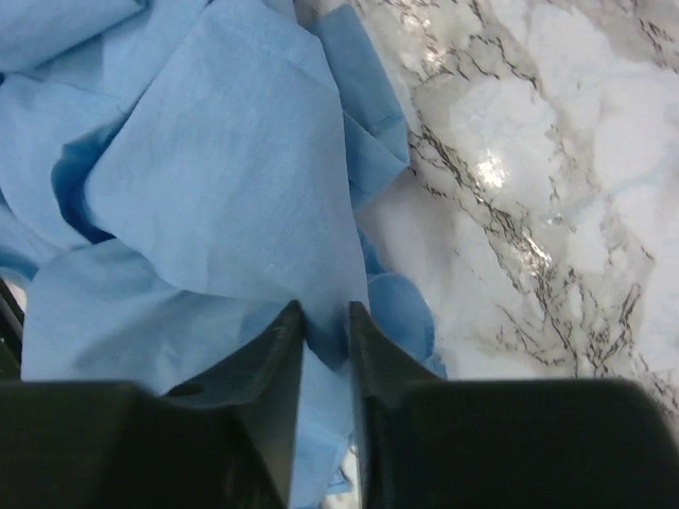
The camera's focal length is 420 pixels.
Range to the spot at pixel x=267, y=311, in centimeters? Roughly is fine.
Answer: It's roughly 16cm from the lens.
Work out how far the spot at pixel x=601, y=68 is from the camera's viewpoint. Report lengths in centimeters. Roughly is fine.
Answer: That's 18cm.
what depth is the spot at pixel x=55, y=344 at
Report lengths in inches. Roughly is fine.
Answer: That's 7in.
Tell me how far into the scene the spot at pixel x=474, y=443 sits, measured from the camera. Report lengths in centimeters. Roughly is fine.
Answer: Approximately 3cm.
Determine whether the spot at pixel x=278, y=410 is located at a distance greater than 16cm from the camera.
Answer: no
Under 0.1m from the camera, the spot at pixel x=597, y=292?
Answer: no
